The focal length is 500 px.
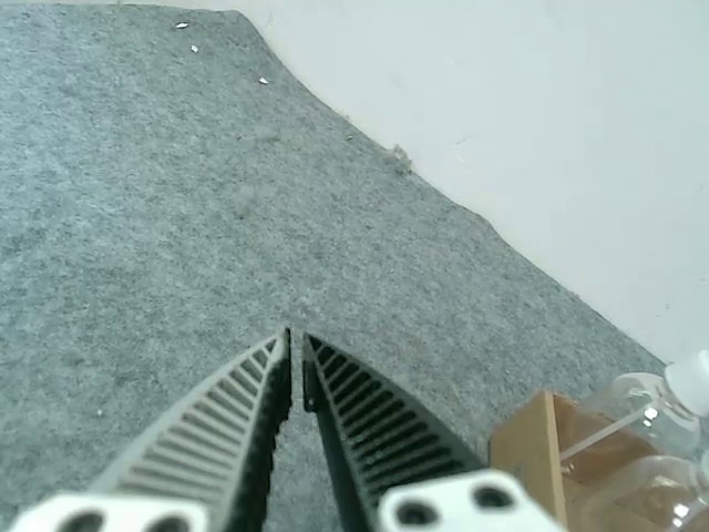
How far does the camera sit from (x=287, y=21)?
449 mm

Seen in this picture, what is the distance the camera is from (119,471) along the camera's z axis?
0.083m

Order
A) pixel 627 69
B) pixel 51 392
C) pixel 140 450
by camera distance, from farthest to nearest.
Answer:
pixel 627 69
pixel 51 392
pixel 140 450

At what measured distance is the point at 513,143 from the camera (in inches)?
17.33

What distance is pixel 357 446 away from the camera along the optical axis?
0.310 ft

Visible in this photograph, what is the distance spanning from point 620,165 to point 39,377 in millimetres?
416

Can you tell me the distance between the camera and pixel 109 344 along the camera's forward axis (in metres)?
0.219

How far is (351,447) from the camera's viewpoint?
0.310 feet

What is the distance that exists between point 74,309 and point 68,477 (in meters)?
0.070

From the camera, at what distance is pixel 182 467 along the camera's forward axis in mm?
85

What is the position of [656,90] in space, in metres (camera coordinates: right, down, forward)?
(0.226, -0.128, 0.371)

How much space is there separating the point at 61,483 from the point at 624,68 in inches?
16.88

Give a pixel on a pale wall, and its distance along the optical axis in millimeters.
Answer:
(532, 122), 426 millimeters

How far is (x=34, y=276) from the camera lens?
0.220 metres

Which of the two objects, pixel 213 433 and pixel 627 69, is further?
pixel 627 69

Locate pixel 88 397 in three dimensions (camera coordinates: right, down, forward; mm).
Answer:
(-105, 54, 205)

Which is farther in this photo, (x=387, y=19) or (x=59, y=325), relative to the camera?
(x=387, y=19)

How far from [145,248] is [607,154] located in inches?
13.98
